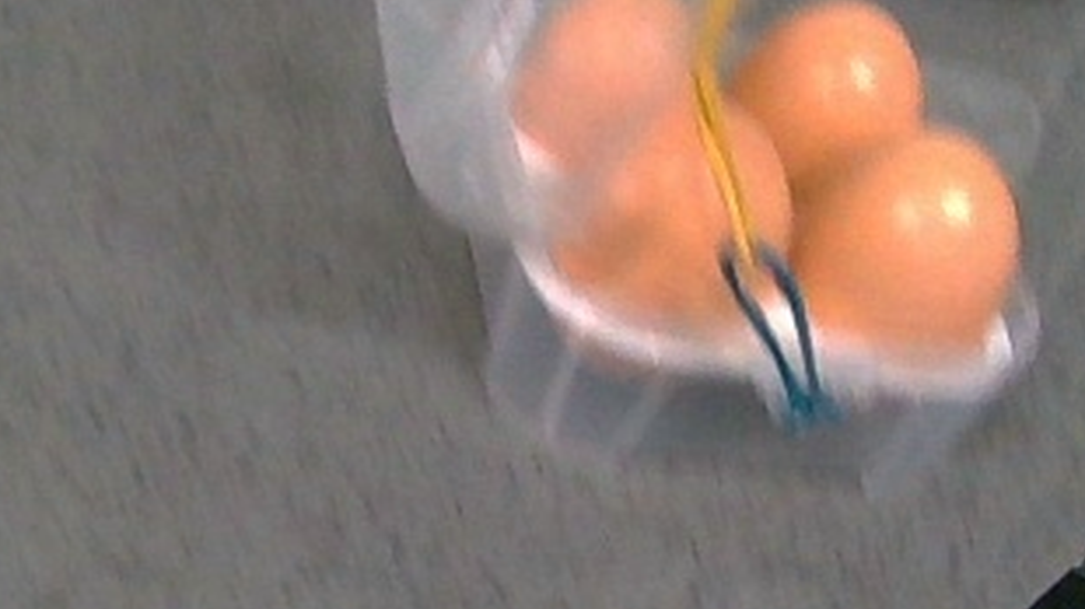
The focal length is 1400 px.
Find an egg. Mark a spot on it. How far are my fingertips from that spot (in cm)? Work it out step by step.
Where the fingertips would meet: pixel (467, 589), depth: about 10.2 cm
Egg: pixel (911, 239), depth: about 23.3 cm
Forward = object depth - fingertip depth = 23.3 - 10.2 = 13.1 cm
Right of the fingertips: about 8.6 cm
Down from the fingertips: about -3.1 cm
Total distance = sqrt(forward^2 + right^2 + down^2) = sqrt(13.1^2 + 8.6^2 + (-3.1)^2) = 16.0 cm
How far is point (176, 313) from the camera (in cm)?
25.9
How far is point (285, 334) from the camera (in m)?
0.261
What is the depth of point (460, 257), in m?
0.291
